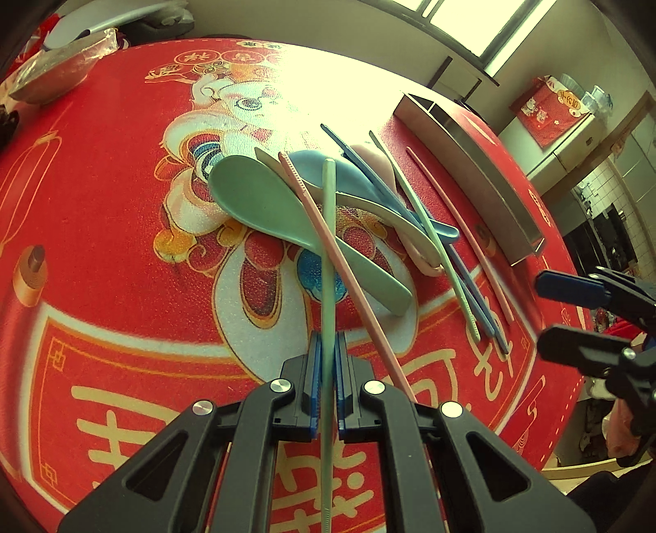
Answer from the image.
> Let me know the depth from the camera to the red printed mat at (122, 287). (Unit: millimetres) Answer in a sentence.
Its depth is about 102 mm.
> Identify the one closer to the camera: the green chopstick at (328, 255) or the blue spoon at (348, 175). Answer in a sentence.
That would be the green chopstick.
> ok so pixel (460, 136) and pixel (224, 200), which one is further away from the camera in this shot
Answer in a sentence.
Pixel (460, 136) is farther.
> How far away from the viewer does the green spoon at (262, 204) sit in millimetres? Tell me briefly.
Depth: 139 mm.
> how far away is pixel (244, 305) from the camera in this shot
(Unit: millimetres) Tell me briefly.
Estimated at 125 mm.
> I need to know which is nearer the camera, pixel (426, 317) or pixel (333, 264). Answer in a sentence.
The nearer one is pixel (333, 264).
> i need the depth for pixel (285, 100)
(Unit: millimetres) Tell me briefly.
Roughly 226 mm from the viewpoint.
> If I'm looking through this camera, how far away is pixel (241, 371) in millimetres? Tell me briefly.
Maybe 110 mm.
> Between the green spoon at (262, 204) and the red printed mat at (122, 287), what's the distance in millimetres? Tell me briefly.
Estimated: 93 mm.
